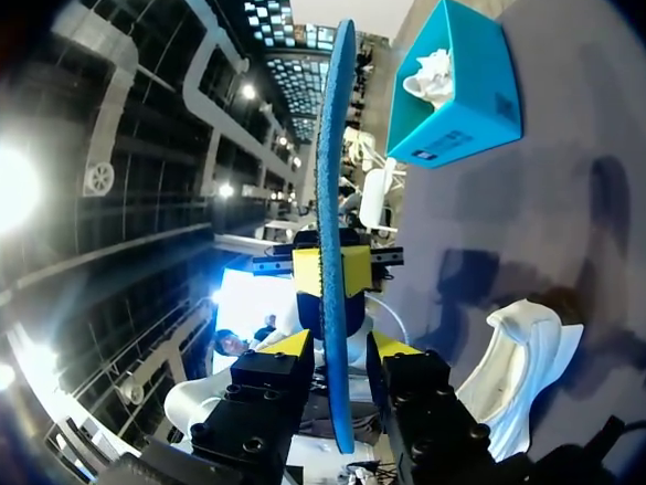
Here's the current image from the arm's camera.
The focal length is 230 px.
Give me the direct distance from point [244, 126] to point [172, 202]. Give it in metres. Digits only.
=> 3.27
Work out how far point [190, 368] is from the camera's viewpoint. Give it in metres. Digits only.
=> 5.10
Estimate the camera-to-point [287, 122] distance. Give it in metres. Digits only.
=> 7.00
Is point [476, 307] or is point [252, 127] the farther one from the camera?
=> point [252, 127]
